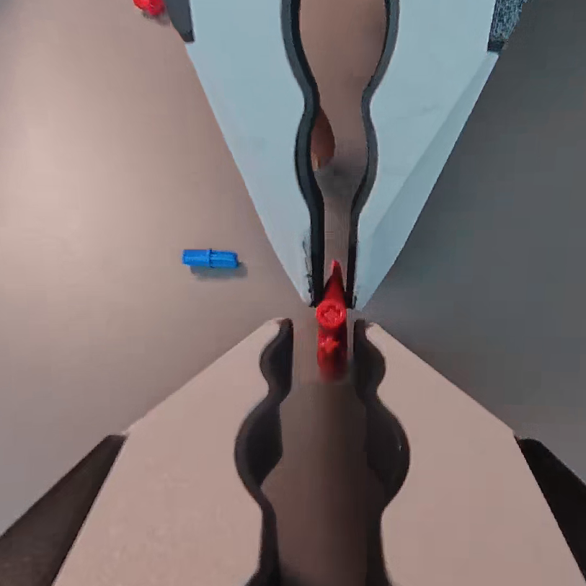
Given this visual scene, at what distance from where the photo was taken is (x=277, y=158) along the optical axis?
13.4 cm

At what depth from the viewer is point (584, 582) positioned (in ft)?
0.213

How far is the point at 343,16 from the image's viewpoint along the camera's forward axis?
0.223m

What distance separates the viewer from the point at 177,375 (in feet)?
0.543

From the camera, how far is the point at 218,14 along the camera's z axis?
12.6 cm

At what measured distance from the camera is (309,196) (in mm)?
135

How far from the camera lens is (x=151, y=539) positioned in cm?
7.4
